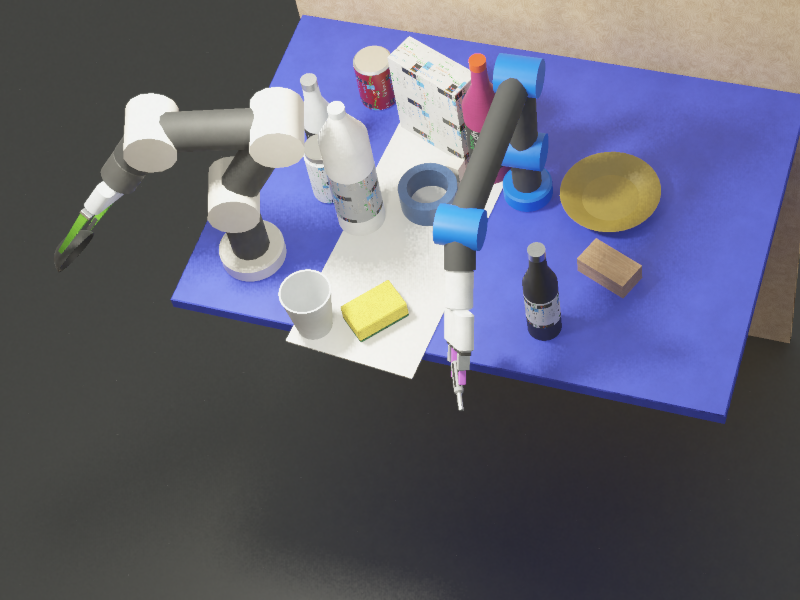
distance from the bottle at 541,296 to the point at 314,321 is roughly 0.40 m
In this image, the depth of the point at 127,568 is roughly 3.90 m.
As far as I can tell, the bottle at 541,296 is 2.96 m from the camera.
The straight-line distance between the bowl at 72,249 and the box at 430,96 is 0.70 m.
